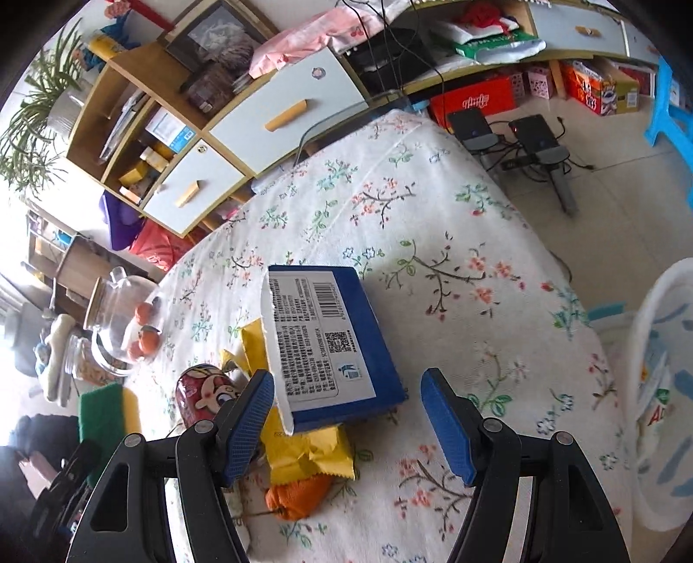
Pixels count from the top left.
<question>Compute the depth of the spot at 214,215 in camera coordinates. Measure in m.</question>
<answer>Around 0.837m</answer>
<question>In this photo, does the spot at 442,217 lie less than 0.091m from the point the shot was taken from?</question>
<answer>No</answer>
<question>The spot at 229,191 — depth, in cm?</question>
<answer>Around 70.3cm</answer>
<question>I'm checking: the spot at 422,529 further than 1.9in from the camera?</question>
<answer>Yes</answer>
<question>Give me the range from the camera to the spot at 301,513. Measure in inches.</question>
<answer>Around 4.9in</answer>
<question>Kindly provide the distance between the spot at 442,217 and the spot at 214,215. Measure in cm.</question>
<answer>Around 90.6cm</answer>
